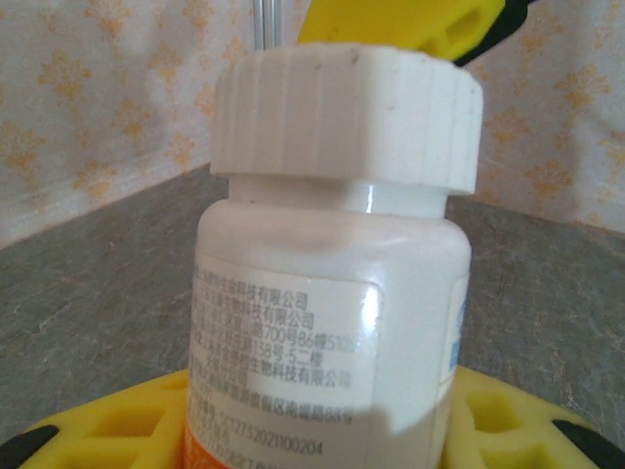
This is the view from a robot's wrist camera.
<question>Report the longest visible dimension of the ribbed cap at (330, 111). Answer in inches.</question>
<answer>Roughly 1.5 in.</answer>
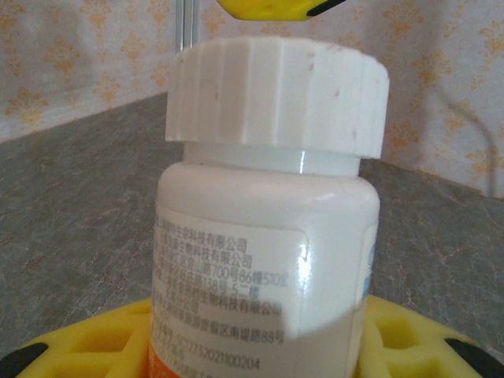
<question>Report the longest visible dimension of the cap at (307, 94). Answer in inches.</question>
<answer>Roughly 1.7 in.</answer>
